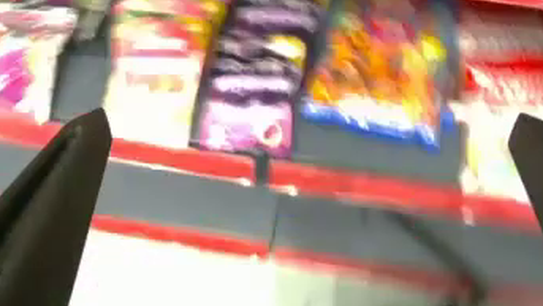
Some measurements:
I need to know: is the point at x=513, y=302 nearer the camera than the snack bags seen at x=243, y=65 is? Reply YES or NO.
NO.

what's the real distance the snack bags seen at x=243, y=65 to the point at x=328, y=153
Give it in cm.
15.2 cm.

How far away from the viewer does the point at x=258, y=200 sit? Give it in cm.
100.3 cm.

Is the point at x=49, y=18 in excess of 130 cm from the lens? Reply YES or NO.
NO.

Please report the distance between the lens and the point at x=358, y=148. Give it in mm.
614 mm.

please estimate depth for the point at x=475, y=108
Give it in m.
0.600 m.

